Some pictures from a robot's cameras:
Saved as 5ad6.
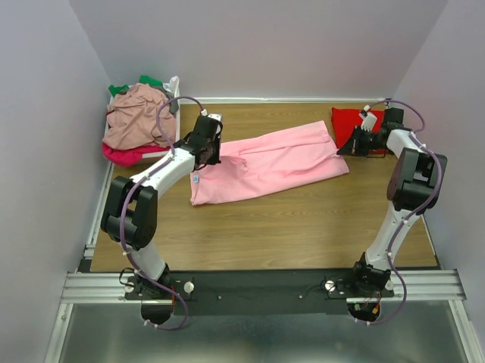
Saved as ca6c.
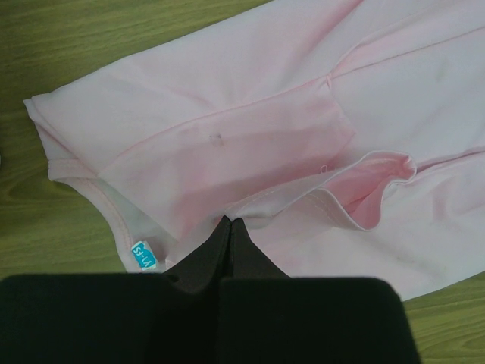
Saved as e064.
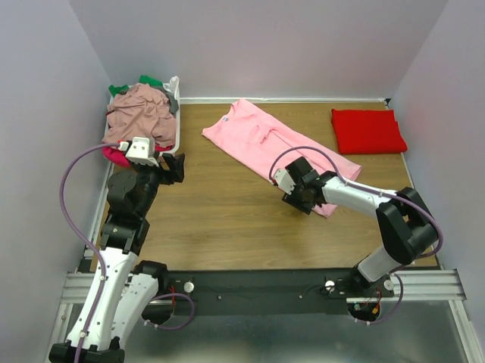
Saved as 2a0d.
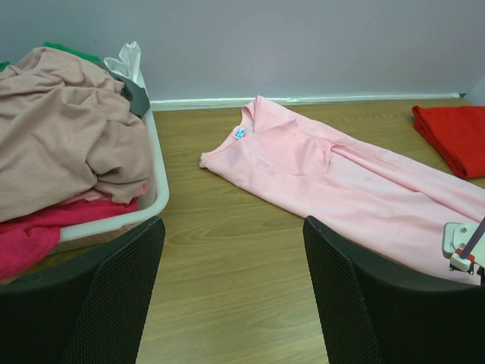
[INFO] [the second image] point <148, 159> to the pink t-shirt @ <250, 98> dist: 8.9 centimetres.
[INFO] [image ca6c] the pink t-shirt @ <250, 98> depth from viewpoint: 21.7 centimetres.
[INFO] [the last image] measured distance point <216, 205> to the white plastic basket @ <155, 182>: 13.7 centimetres.
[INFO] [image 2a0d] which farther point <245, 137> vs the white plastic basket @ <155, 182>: Point <245, 137>.
